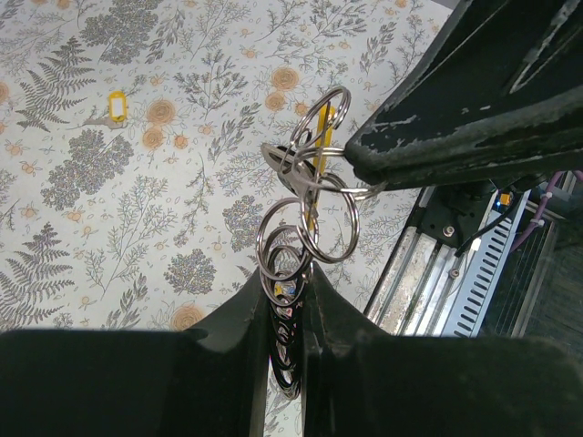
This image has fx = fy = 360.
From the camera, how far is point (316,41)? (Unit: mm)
About 532 millimeters
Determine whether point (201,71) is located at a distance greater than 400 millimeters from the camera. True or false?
True
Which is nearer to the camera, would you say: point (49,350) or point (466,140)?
Point (49,350)
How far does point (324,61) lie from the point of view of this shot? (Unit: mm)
About 523 millimeters
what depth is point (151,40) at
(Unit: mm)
About 523 millimeters
